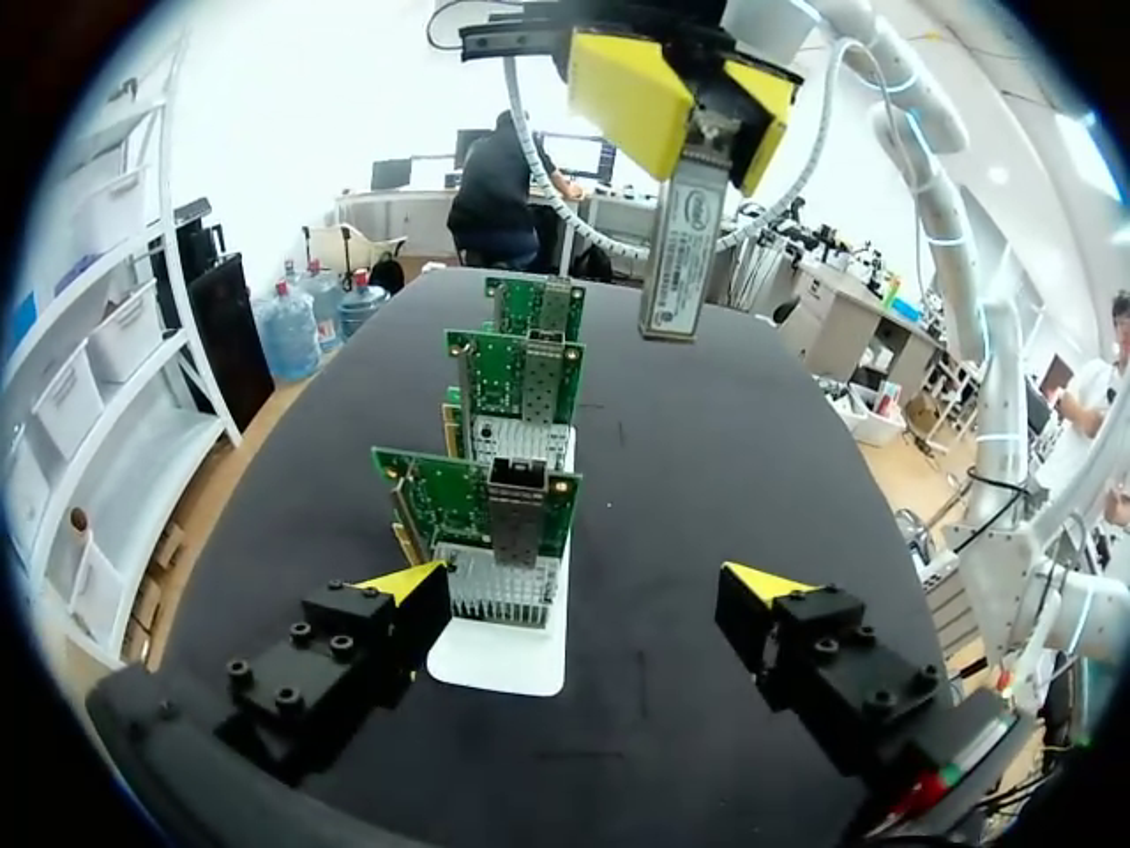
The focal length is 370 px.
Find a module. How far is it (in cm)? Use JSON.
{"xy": [527, 301], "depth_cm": 22.3}
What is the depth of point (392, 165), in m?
1.81
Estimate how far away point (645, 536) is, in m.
0.27
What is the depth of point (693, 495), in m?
0.31
